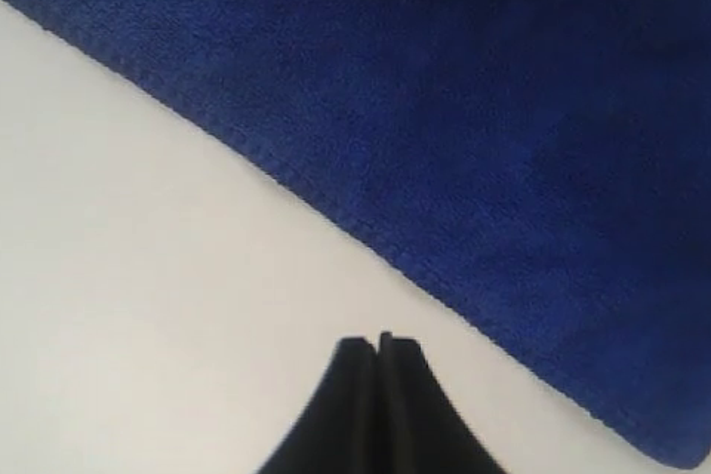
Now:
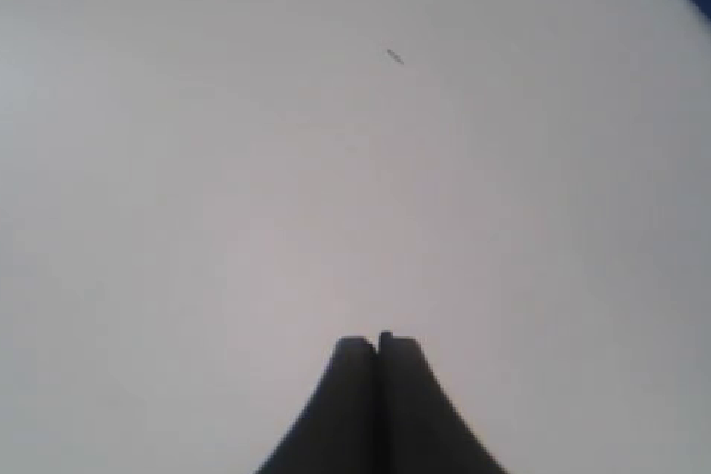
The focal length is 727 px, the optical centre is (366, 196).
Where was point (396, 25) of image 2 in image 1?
out of view
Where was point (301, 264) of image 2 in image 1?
out of view
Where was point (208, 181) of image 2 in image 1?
out of view
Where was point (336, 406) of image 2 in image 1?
on the gripper
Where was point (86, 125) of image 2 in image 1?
out of view
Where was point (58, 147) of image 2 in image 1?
out of view
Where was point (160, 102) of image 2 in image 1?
out of view
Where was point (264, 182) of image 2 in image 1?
out of view
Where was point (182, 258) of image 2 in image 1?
out of view
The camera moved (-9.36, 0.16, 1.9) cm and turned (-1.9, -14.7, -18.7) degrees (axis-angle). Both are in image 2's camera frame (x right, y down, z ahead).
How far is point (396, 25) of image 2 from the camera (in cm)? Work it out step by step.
Same point in image 1: out of view, so can't triangulate
Estimated depth: about 21.4 cm
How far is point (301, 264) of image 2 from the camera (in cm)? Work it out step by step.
Same point in image 1: out of view, so can't triangulate
Estimated depth: about 22.0 cm
